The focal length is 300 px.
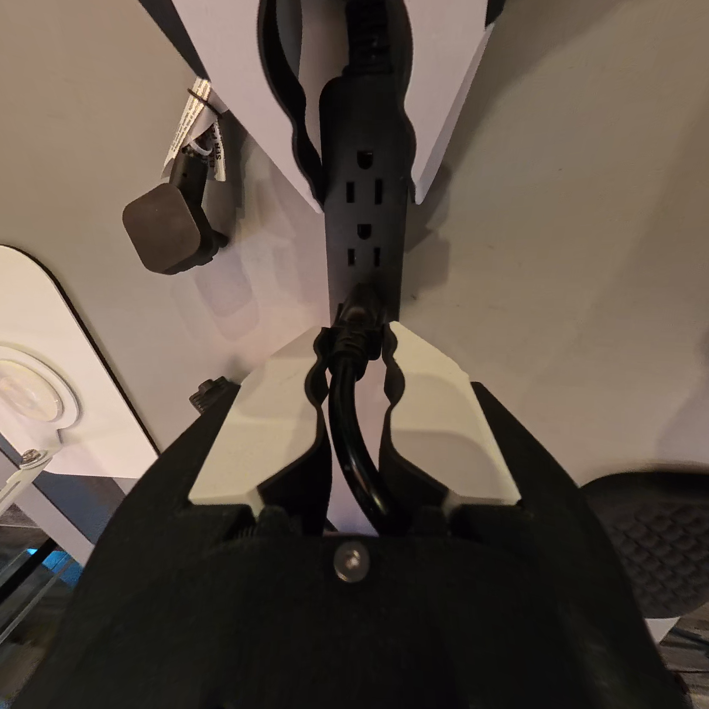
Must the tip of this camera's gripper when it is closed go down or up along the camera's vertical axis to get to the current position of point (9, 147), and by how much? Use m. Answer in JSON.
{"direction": "up", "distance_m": 0.105}

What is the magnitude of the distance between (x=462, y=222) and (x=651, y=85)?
0.083 metres

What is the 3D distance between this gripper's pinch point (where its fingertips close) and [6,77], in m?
0.220

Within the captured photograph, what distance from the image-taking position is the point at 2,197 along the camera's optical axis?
18.2 cm

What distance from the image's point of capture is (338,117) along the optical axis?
0.395ft

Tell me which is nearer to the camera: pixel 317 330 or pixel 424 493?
pixel 424 493

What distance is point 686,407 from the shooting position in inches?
7.42

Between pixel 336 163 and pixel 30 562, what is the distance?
1.937m

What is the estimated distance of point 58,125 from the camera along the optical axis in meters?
0.159

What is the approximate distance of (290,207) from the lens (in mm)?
163

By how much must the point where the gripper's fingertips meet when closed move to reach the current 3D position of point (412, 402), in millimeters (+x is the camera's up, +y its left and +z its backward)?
(-25, -16, 57)

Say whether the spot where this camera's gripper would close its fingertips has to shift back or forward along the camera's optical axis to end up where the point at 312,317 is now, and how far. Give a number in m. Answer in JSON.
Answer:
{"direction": "forward", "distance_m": 0.051}

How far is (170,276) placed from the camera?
193mm

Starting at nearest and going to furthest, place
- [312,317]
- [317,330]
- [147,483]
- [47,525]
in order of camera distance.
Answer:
[147,483]
[317,330]
[312,317]
[47,525]

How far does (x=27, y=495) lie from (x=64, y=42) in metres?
0.470

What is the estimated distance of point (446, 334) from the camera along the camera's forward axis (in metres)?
0.187

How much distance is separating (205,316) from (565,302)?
224mm

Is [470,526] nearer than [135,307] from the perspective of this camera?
Yes

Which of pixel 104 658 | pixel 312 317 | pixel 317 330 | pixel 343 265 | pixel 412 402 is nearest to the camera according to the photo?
pixel 104 658

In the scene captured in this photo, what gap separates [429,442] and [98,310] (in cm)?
25.3

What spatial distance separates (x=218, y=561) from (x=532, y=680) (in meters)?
0.047

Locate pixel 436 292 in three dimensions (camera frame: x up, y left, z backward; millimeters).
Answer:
(37, -48, -175)

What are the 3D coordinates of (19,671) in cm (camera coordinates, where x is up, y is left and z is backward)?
(-355.0, 374.9, -333.1)

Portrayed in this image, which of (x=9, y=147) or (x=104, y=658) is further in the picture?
(x=9, y=147)

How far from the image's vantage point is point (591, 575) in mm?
51

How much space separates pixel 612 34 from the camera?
0.116 m

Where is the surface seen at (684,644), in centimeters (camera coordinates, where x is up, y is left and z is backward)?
(-206.9, -234.8, -211.9)
